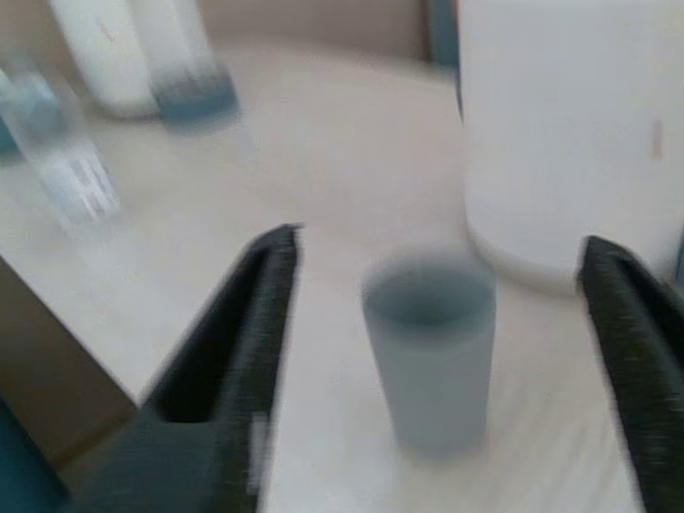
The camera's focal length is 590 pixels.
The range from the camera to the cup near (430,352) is 0.294 m.
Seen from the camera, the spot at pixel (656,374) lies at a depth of 0.091 m.
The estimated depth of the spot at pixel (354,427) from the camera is 0.391 m.
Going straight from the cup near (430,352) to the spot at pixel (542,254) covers 0.210 m.
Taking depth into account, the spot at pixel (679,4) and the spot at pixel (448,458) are 0.303 m apart.
